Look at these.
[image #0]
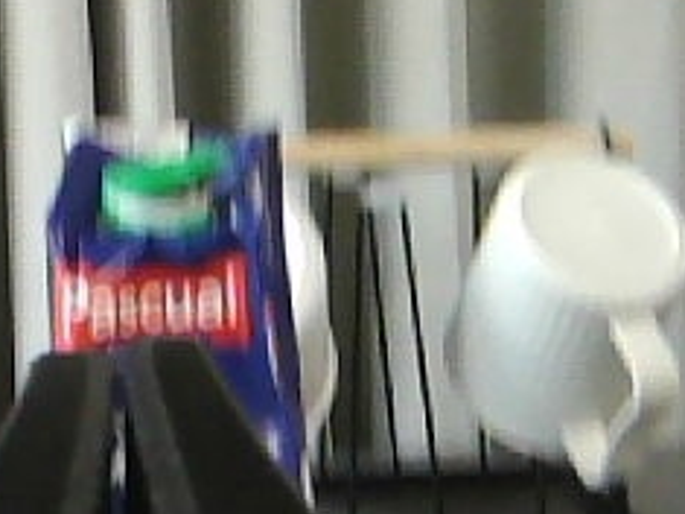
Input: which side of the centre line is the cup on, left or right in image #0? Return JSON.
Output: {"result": "right"}
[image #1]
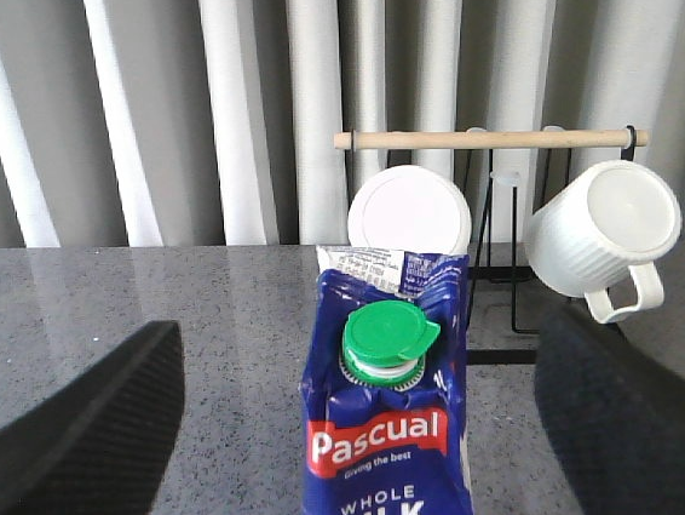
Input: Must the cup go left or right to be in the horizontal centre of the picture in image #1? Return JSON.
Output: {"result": "left"}
